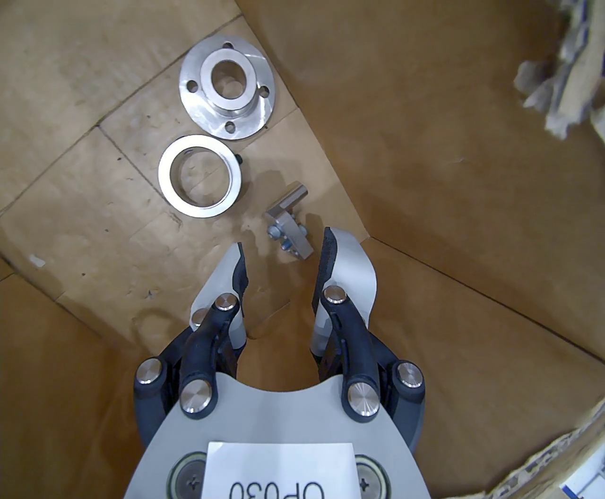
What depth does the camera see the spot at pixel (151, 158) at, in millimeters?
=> Its depth is about 424mm.
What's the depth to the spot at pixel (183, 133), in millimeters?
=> I'd say 421mm.
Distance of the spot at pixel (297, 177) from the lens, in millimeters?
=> Depth: 491mm.
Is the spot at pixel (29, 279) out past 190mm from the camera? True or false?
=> true
